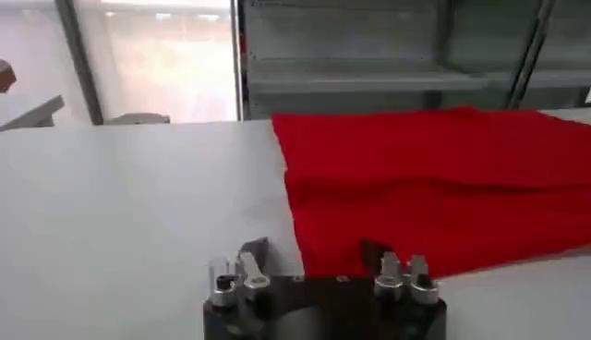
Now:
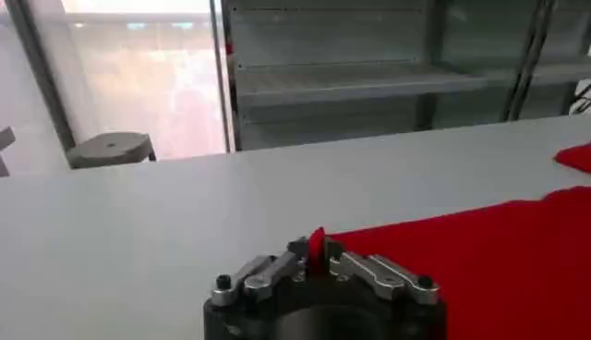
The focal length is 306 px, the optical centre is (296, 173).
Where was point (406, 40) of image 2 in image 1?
[415, 39]
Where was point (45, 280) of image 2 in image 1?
[97, 185]
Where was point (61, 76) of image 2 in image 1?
[95, 59]
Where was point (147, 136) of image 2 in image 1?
[167, 117]
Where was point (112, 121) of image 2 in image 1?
[137, 102]
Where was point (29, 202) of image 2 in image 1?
[81, 143]
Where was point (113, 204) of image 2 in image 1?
[140, 148]
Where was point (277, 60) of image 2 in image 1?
[290, 53]
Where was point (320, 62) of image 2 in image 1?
[331, 57]
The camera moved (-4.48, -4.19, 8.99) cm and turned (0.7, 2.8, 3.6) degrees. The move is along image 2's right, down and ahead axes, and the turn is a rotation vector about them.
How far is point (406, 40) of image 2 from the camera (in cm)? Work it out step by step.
In image 1: (415, 39)
Lens distortion: small
Without the rotation = (415, 39) rotated by (-0.7, -2.8, -3.6) degrees = (389, 39)
Shift in x = 389 - 406 = -17 px
Pixels from centre = 389 - 296 = 93 px
Depth = (focal length × move right - pixels from centre × move ahead) / shift = (306 × (-4.48) - 93 × 8.99) / (-17) = (-1370.88 - 836.07) / (-17) = -2206.95 / (-17) = 129.8 cm
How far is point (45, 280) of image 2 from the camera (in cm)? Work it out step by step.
In image 1: (97, 185)
Lens distortion: small
Without the rotation = (97, 185) rotated by (-0.7, -2.8, -3.6) degrees = (76, 203)
Shift in y = 203 - 280 = -77 px
Pixels from centre = 203 - 173 = 30 px
Depth = (focal length × move down - pixels from centre × move ahead) / shift = (306 × (-4.19) - 30 × 8.99) / (-77) = (-1282.14 - 269.7) / (-77) = -1551.84 / (-77) = 20.2 cm
